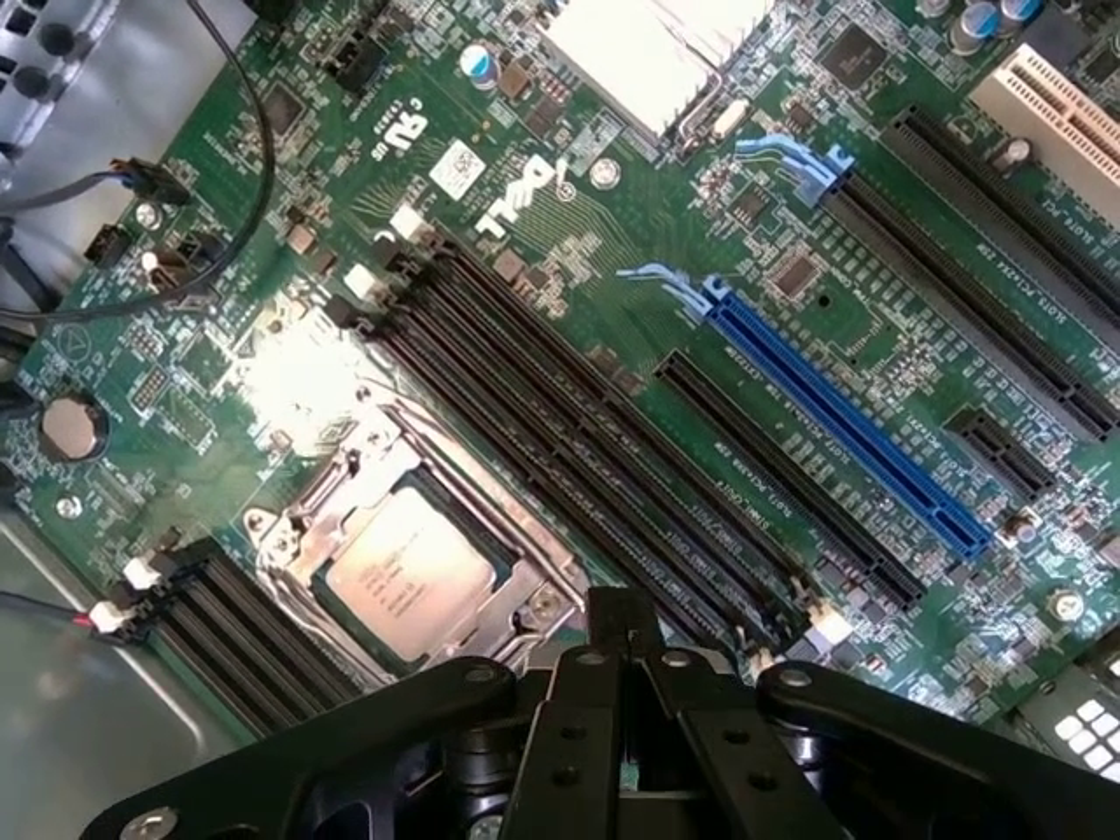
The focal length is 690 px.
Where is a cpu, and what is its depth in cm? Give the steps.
Location: (406, 569)
Edge pixels: (363, 534), (459, 623)
Size in pixels = √((459 - 363)² + (623 - 534)²) = 131 px
Physical size ≈ 3.9 cm
Depth = focal length × physical size / size in pixels = 690 × 3.9 / 131 = 20.5 cm
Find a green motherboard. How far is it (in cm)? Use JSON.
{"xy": [576, 263], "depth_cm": 19.0}
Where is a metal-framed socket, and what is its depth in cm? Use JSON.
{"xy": [307, 506], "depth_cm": 20.8}
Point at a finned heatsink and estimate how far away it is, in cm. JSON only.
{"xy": [648, 53], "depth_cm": 17.0}
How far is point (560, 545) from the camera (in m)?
0.20
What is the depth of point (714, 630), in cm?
19.1
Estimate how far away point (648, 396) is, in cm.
19.1
